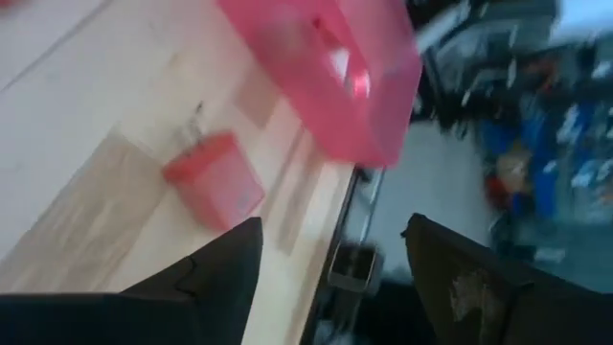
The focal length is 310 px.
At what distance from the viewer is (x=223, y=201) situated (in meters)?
0.208

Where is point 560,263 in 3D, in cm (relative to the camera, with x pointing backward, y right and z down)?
(-341.7, 281.2, 97.6)

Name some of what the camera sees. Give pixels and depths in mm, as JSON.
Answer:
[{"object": "pink tray", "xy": [326, 71], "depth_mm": 249}]

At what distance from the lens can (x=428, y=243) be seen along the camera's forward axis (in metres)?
0.088

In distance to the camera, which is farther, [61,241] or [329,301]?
[329,301]

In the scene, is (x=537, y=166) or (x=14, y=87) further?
(x=537, y=166)

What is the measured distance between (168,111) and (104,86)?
38 mm

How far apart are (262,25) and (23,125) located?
168 mm

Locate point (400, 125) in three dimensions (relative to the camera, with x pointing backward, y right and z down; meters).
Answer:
(-0.350, 0.104, -0.057)

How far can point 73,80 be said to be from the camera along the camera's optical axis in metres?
0.162

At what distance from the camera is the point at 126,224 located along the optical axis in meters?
0.181

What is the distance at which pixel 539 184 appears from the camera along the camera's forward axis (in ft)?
12.576

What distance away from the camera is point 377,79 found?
43.1cm

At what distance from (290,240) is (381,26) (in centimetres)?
28.1

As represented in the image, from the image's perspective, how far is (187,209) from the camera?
21.2cm

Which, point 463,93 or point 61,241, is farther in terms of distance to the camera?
point 463,93

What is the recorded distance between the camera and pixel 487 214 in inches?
172.78

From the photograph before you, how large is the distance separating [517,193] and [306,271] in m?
4.572
